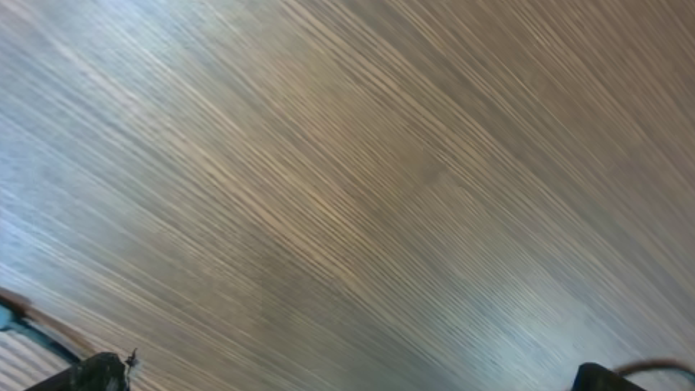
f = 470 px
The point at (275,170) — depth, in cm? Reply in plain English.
The range from the camera to the point at (275,170) is 26.8cm.
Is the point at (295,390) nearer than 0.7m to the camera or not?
Yes
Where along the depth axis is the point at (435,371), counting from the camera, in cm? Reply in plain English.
The camera is separated from the point at (435,371) by 31.8cm.
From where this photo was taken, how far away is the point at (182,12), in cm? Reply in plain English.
The range from the camera to the point at (182,12) is 24.2cm.
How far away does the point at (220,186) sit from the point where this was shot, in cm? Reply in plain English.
The range from the camera to the point at (220,186) is 26.5cm.
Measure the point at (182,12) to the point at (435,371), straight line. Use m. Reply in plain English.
distance from the point at (182,12) to the point at (435,371) is roughly 0.271m
